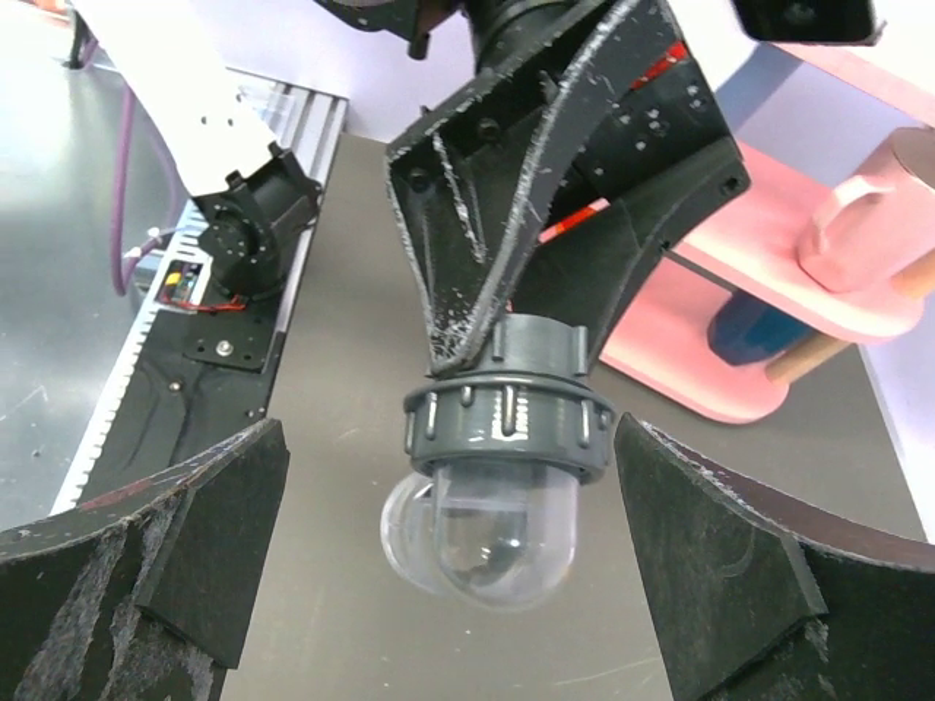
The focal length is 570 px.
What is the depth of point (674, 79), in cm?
18.4
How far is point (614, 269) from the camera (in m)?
0.214
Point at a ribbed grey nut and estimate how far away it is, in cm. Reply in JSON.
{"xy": [523, 405], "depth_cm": 16.0}
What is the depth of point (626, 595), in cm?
50.2
